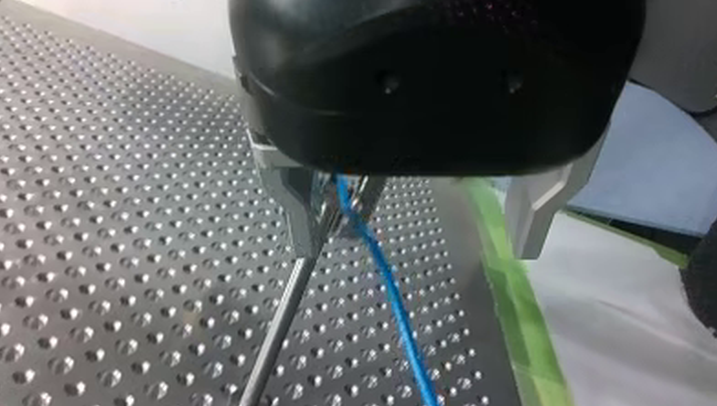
**what depth is the post at (278, 330) at
(in centimetres) Just the number.**
22.5

**what depth is the table at (119, 255) at
(in centimetres) Just the number.**
31.1

**what depth is the green tape at (514, 300) at
(in centimetres) Just the number.**
43.1

